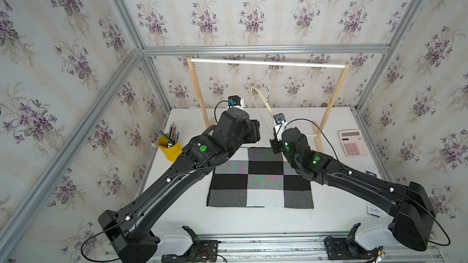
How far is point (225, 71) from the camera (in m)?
1.093
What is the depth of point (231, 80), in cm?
113.7
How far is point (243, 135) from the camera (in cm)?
57.2
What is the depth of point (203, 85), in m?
1.160
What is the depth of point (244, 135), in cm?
57.8
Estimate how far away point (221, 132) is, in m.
0.481
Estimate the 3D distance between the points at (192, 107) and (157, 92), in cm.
21.3
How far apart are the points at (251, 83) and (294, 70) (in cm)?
25.0
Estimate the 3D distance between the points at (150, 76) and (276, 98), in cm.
70.9
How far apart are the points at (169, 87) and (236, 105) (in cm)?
76.1
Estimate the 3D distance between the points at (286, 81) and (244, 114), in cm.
71.8
